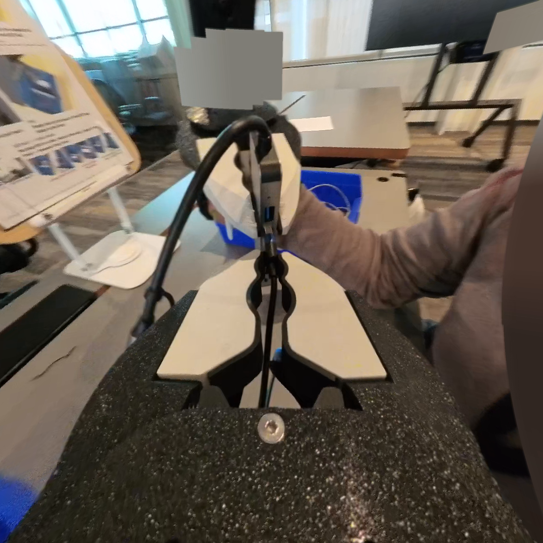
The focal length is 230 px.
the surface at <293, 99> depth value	147 centimeters
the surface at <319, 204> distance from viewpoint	30 centimeters
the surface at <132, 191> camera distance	254 centimeters
